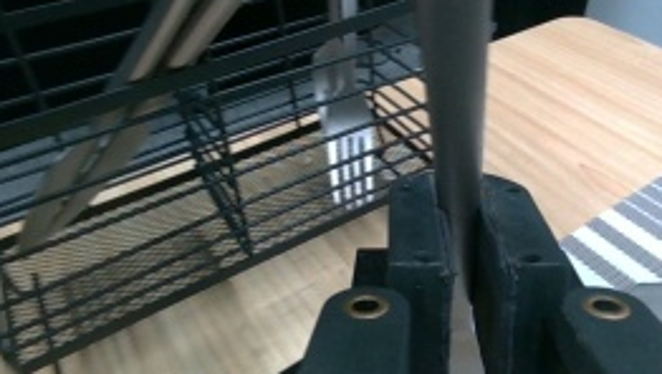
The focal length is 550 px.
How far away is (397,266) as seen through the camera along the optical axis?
7.7cm

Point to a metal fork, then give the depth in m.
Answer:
[451, 72], 0.063 m

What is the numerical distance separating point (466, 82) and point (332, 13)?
221mm

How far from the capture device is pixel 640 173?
1.017ft

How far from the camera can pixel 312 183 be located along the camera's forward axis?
1.087 ft

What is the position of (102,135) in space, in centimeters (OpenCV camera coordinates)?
(-7.4, -1.7, 19.2)

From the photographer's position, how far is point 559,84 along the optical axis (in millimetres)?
396

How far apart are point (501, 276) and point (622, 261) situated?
224 mm

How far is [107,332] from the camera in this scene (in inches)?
9.08

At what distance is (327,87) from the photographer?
0.947 feet

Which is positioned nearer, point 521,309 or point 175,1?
point 521,309

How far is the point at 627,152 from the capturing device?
1.071 ft

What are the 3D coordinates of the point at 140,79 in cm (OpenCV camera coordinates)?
(-5.8, -3.4, 18.0)

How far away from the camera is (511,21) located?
1402 millimetres

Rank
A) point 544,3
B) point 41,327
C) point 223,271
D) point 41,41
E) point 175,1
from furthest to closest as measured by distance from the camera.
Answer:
point 544,3 > point 41,41 > point 41,327 > point 223,271 > point 175,1

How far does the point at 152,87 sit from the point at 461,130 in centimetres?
13.3

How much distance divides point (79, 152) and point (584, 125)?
30.1 cm

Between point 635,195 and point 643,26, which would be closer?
point 635,195
